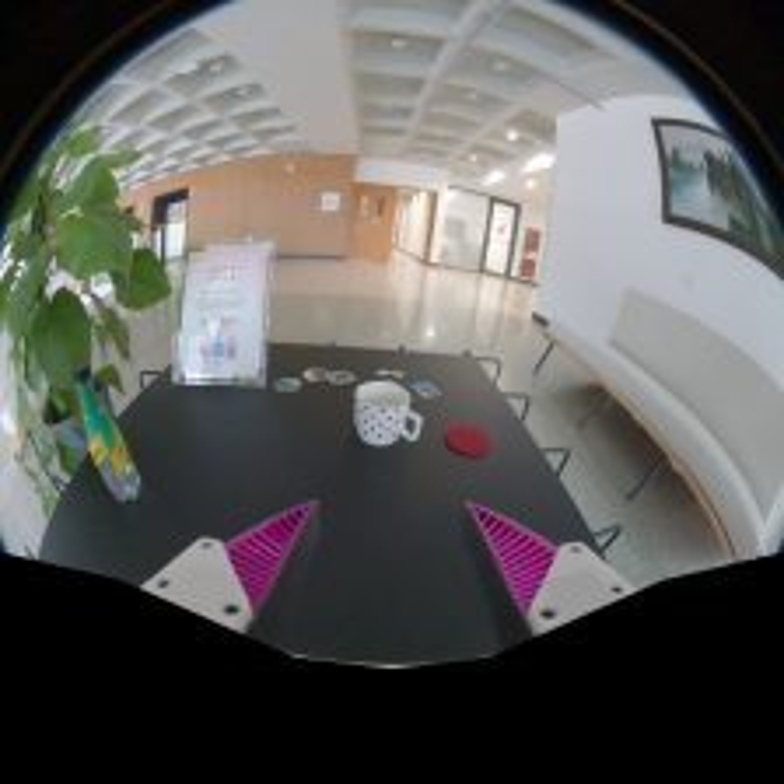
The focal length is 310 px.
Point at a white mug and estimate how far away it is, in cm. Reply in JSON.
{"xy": [383, 418], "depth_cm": 49.0}
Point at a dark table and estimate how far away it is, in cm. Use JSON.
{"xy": [351, 526], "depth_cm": 36.5}
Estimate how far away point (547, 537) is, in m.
0.367
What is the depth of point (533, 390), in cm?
174.0
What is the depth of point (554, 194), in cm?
271.7
